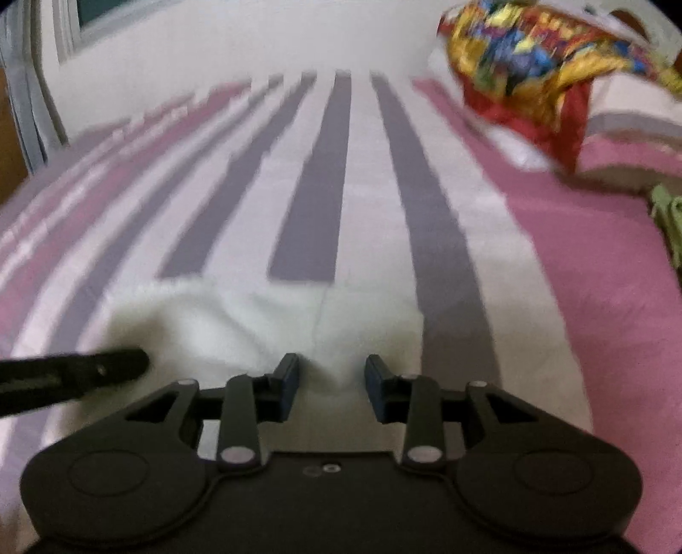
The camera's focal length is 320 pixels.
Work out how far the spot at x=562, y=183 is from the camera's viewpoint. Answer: The camera is 32.3 cm from the spot at x=562, y=183.
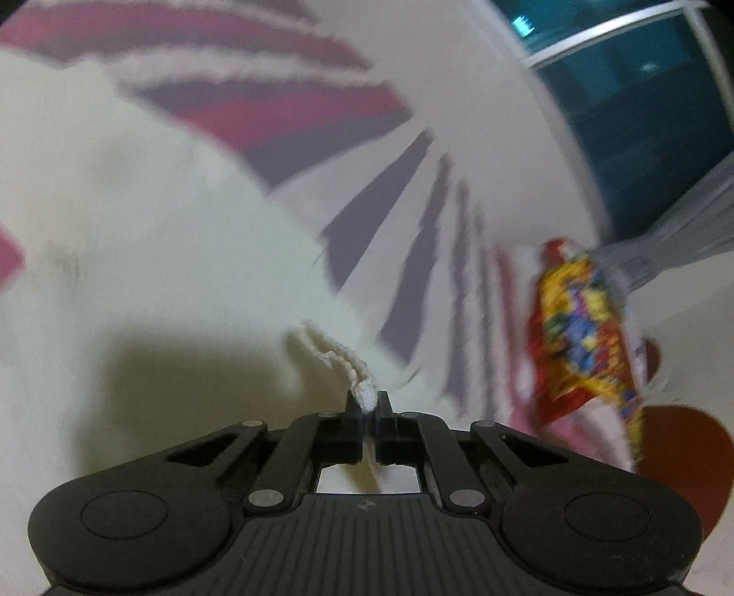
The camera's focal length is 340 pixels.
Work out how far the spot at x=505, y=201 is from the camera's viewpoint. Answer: The camera is 105.6 cm from the spot at x=505, y=201.
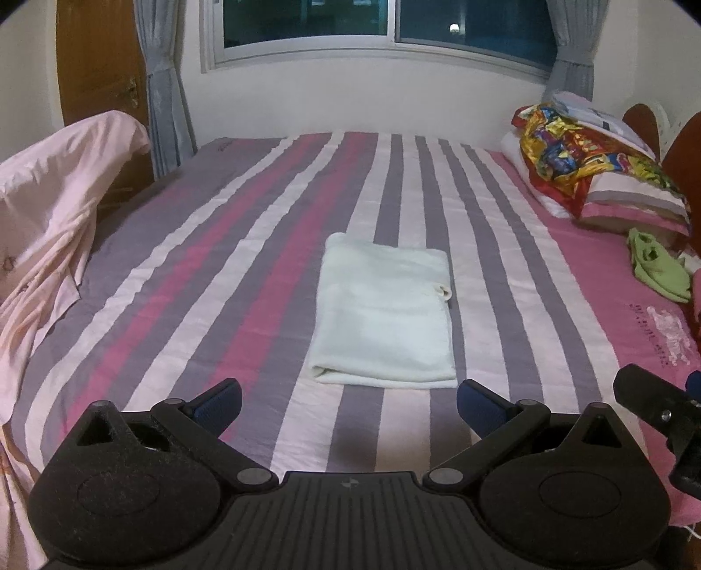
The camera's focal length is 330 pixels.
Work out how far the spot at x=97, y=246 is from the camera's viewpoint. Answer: The camera is 62.6 cm from the spot at x=97, y=246.
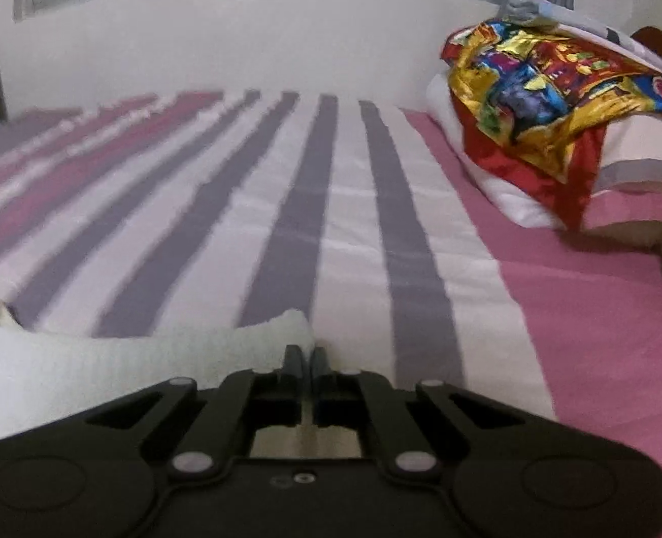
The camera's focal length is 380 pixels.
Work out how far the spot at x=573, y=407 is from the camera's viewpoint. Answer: The camera is 20.7 cm from the spot at x=573, y=407.
